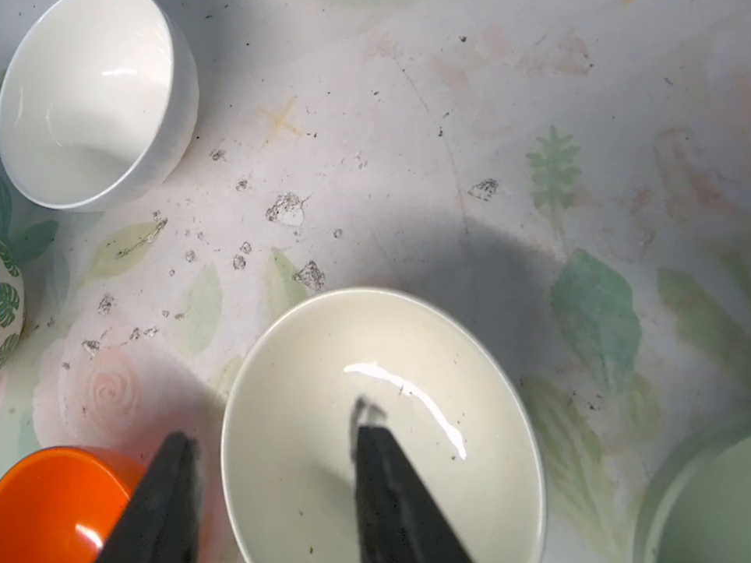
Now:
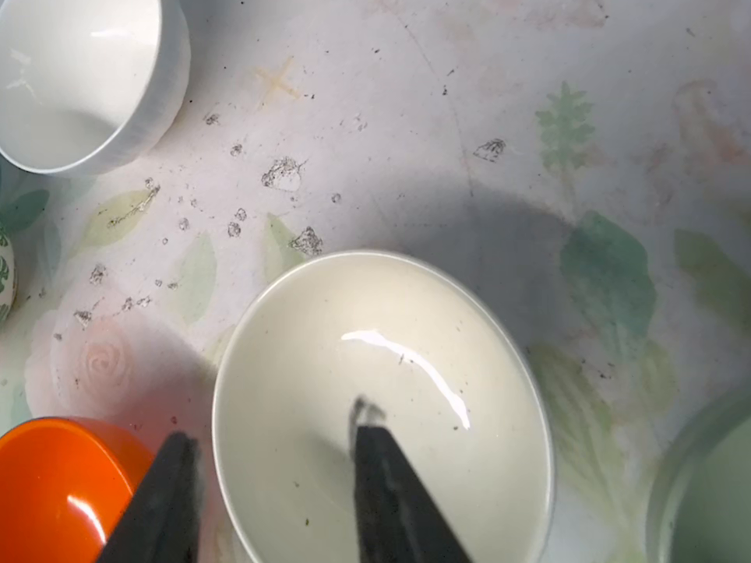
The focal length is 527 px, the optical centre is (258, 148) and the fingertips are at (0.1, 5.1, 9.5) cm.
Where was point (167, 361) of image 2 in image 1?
[173, 391]
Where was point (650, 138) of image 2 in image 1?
[633, 181]
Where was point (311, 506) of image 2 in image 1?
[315, 534]
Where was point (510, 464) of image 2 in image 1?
[504, 492]
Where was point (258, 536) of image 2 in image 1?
out of view
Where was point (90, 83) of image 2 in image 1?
[102, 120]
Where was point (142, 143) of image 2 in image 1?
[152, 179]
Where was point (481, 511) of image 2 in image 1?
[478, 536]
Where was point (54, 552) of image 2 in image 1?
out of view
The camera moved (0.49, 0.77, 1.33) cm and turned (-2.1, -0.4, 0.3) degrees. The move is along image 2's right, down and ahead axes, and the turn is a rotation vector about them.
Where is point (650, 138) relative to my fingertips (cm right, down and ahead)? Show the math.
In image 1: (633, 181)
Lens distortion: small, but non-square pixels can throw off triangulation
Estimated depth ≈ 21.6 cm
Right of the camera = (x − centre x) × depth ÷ focal length = (650 − 258) × 21.6 ÷ 527 = 16.1 cm
Down from the camera = (y − centre y) × depth ÷ focal length = (138 − 148) × 21.6 ÷ 527 = -0.4 cm
Offset = (right, down, depth) − fingertips = (16.1, -0.4, 21.6) − (0.1, 5.1, 9.5) = (16.0, -5.5, 12.1) cm
Between the fingers? no
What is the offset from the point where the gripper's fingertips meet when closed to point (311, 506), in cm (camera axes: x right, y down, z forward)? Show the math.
In image 1: (315, 534)
Lens distortion: small
Corrected for the turn = (315, 534) rotated by (2.1, 0.4, -0.3) degrees = (319, 505)
Shift in x = 319 − 311 = 8 px, too small to triangulate
Estimated depth ≈ 21.7 cm
Right of the camera ≈ 2.1 cm
Down from the camera ≈ 13.7 cm
Offset = (right, down, depth) − fingertips = (2.1, 13.7, 21.7) − (0.1, 5.1, 9.5) = (2.0, 8.6, 12.2) cm
Between the fingers? no
